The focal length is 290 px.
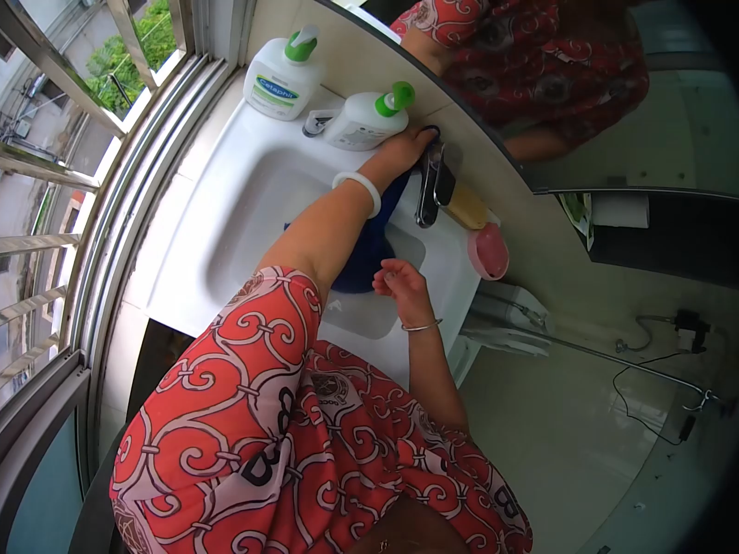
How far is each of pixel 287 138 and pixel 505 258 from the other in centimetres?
53.3

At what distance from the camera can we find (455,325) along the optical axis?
613 mm

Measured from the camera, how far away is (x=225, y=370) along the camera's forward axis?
0.158 meters

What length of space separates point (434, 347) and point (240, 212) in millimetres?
391

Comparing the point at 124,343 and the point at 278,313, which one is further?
the point at 124,343

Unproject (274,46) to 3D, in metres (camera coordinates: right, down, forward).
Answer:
(-0.105, -0.279, 0.245)

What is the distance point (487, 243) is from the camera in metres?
0.569

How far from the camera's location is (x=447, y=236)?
0.602 m

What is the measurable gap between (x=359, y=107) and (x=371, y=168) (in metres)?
0.088

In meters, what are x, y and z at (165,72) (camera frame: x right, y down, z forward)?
(-0.346, -0.365, 0.303)

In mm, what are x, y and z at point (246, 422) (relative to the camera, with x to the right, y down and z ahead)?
(-69, 85, 139)

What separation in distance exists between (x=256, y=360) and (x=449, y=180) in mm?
333

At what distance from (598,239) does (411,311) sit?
33.9 centimetres

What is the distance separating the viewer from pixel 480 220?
0.561 meters

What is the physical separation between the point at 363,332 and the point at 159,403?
498 millimetres

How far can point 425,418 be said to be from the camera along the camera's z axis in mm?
296

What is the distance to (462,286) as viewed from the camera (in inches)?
24.10

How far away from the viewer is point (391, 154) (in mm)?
377

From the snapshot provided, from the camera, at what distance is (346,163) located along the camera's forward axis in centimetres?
47.0
